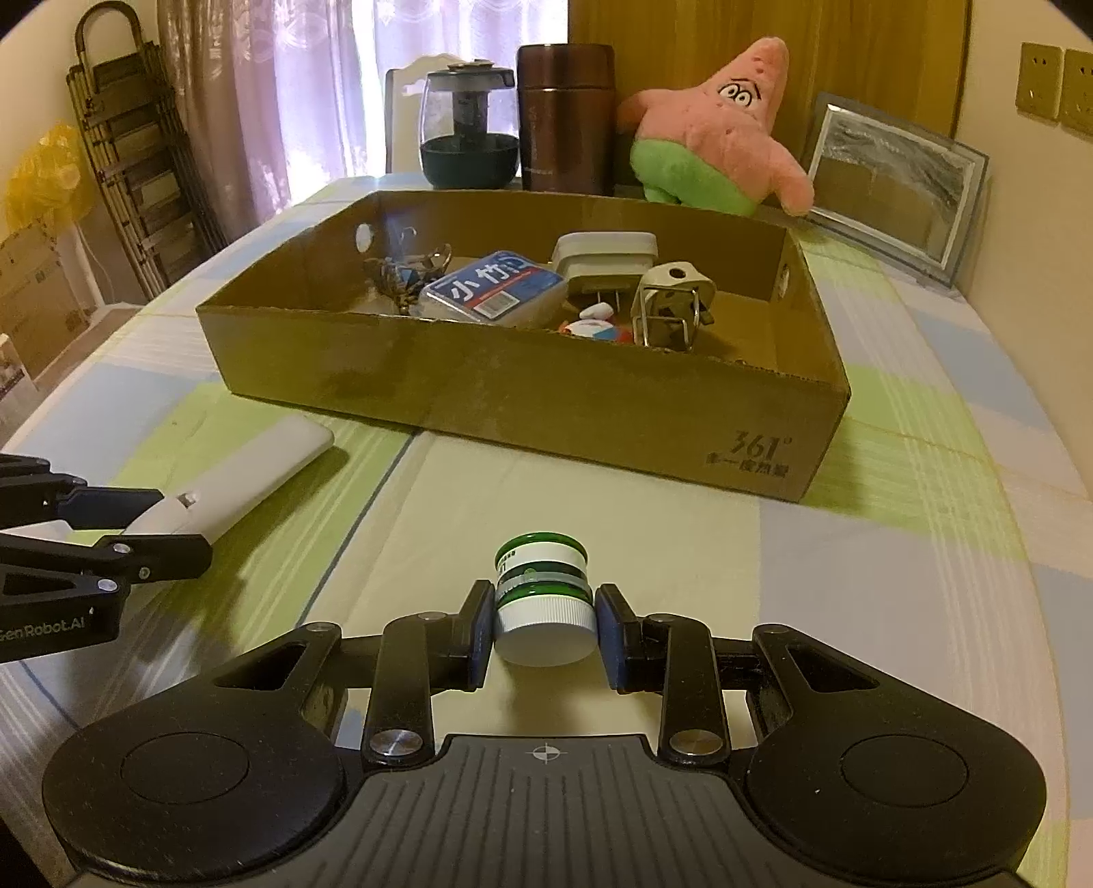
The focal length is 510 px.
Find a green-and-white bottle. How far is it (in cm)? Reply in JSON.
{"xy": [542, 598], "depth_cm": 12.6}
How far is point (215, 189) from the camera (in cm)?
159.2
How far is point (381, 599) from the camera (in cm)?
18.8
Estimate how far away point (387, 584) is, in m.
0.193
